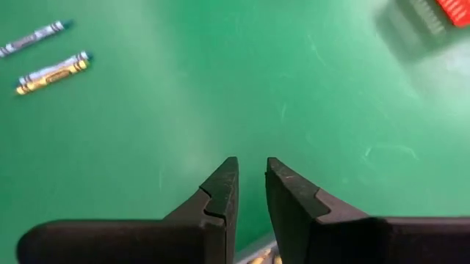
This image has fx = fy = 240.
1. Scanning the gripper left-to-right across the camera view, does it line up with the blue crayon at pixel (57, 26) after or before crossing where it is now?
before
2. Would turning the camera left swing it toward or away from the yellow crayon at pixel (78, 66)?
toward
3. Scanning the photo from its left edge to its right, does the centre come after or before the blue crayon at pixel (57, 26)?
after
